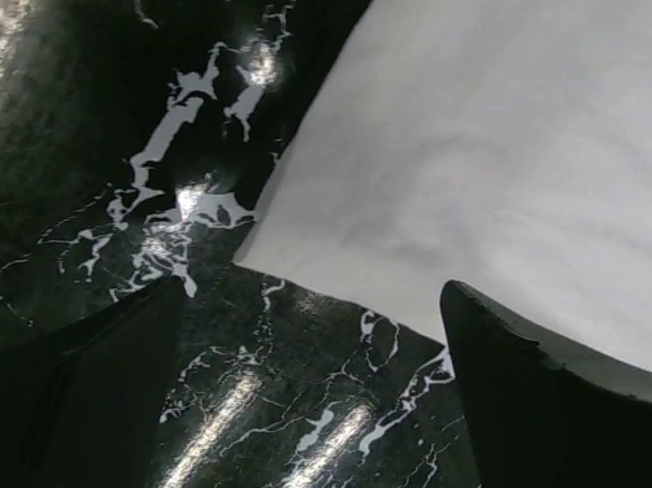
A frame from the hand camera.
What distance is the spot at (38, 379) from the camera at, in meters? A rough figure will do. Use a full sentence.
The range from the camera to the spot at (38, 379) is 0.08 m.
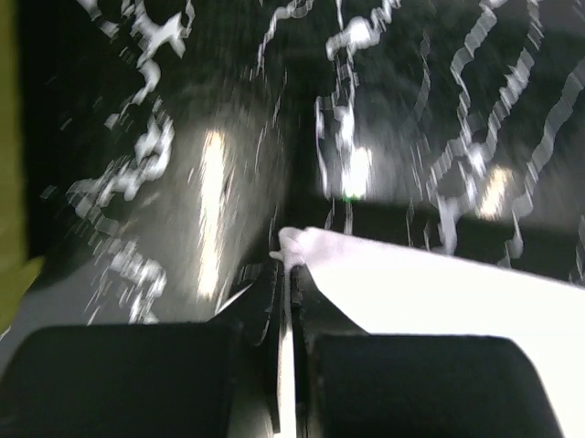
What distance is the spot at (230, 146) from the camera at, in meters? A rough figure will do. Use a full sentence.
The range from the camera to the spot at (230, 146) is 0.17 m.
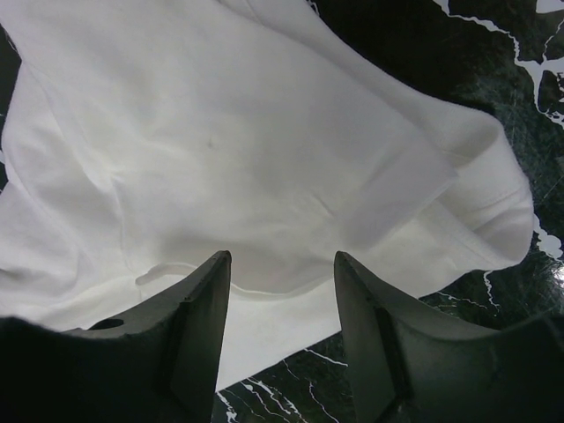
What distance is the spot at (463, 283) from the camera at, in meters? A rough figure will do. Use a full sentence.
The range from the camera to the spot at (463, 283) is 0.17 m.
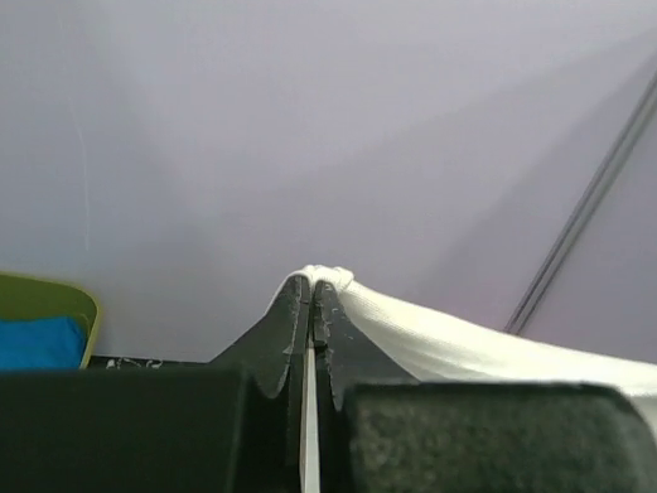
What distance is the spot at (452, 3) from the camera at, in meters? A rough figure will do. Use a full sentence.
The range from the camera to the spot at (452, 3) is 0.75 m.
